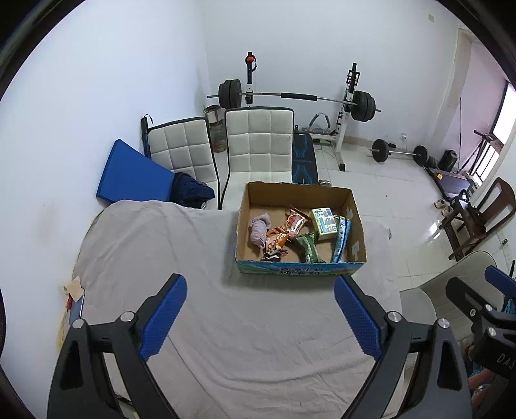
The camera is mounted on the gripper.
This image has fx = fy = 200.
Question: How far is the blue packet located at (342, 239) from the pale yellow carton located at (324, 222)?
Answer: about 73 millimetres

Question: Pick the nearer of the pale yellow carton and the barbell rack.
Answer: the pale yellow carton

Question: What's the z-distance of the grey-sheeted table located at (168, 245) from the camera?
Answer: about 562 millimetres

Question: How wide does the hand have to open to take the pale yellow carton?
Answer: about 69 millimetres

